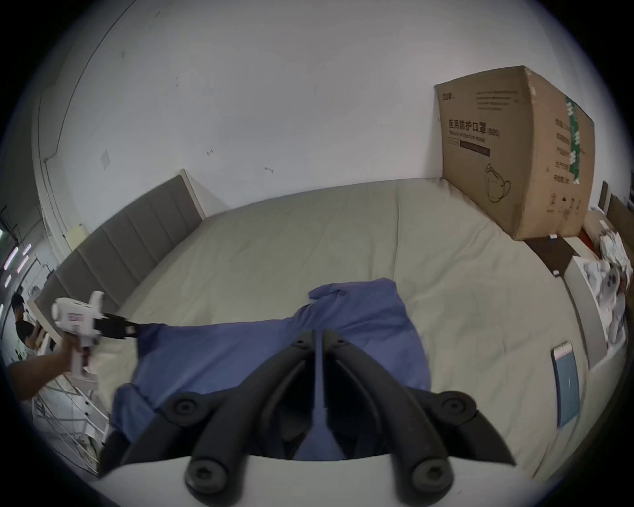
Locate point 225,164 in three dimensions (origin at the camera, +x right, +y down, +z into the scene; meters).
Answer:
(-0.529, -0.516, 0.925)

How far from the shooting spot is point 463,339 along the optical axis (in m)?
0.216

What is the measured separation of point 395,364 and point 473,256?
0.323 meters

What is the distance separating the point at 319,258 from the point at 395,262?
0.187 meters

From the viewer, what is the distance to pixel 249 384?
5.7cm

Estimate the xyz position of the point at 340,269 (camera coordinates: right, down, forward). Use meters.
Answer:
(0.054, 0.036, 0.418)

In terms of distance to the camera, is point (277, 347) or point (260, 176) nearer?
point (277, 347)

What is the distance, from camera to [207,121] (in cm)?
76.4

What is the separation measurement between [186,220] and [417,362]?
126.6cm

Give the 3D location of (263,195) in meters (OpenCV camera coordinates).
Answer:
(-0.307, -0.337, 1.023)

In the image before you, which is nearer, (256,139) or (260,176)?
(256,139)

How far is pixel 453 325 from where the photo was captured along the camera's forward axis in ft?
0.790

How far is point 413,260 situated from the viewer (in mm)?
384

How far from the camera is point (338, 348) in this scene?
0.084 meters

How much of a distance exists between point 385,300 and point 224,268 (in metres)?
0.470

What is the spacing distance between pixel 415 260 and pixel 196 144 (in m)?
1.242

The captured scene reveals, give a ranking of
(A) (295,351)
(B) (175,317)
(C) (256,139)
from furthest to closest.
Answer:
(C) (256,139) → (B) (175,317) → (A) (295,351)

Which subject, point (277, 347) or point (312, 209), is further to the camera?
point (312, 209)

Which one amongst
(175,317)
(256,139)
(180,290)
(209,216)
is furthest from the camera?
(209,216)

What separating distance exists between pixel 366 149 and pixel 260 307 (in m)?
0.828

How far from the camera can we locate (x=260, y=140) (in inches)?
32.62

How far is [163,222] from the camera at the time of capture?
31.46 inches

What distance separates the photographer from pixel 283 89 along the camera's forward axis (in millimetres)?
654
